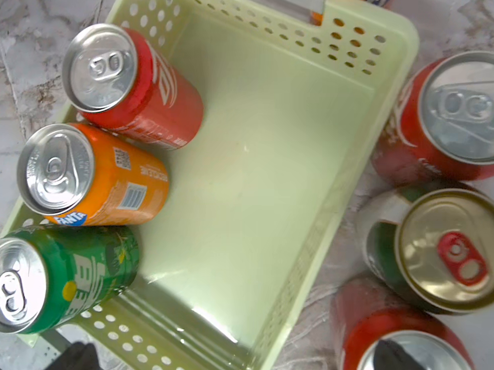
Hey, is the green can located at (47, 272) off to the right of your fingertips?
No.
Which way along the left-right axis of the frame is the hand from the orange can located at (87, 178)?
right
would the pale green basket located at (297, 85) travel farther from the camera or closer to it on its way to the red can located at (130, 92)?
closer
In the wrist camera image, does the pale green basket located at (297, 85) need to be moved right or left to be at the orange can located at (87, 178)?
left
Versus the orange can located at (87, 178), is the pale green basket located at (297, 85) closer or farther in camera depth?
farther
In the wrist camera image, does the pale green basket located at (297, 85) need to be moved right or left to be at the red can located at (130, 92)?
left
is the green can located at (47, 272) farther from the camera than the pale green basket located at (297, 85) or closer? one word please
closer
